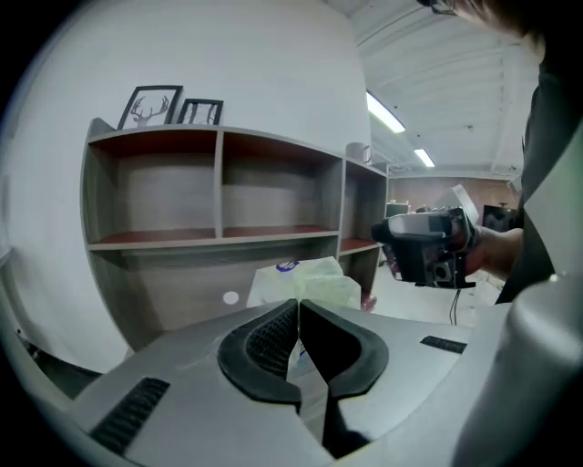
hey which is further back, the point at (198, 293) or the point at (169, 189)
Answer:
the point at (198, 293)
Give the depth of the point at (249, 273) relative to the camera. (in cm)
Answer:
41.5 cm
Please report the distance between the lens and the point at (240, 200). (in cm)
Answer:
36.6 cm
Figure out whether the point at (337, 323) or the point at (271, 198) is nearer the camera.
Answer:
the point at (337, 323)
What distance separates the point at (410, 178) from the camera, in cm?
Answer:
386.0 cm
